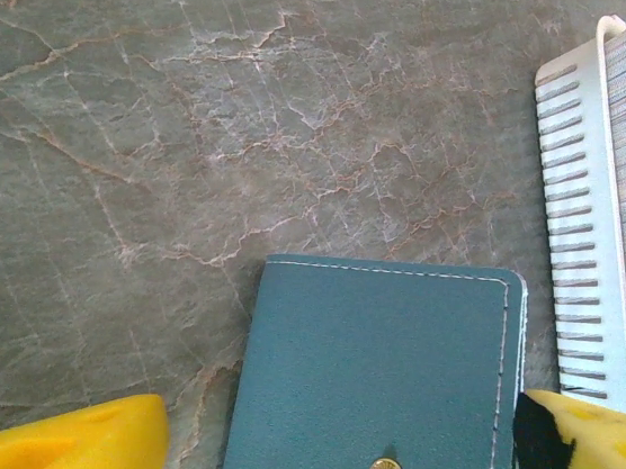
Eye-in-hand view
(1) Compute the depth of the snapped-shut teal wallet in camera coordinates.
Options: 11 cm | 19 cm
Solution: 11 cm
(2) Which side of the fingers is the snapped-shut teal wallet on, and how far over? No need to be exact.
Solution: 1 cm to the right
